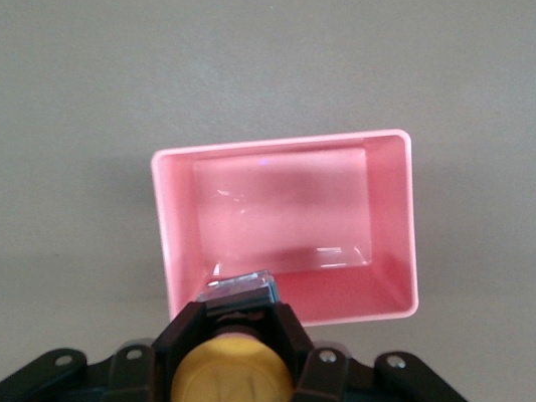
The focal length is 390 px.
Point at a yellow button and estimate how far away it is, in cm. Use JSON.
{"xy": [229, 383], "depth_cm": 11.4}
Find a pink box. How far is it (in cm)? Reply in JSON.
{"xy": [385, 231], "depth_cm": 26.5}
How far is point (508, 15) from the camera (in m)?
0.279
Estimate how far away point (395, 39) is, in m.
0.280
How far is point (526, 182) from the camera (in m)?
0.291
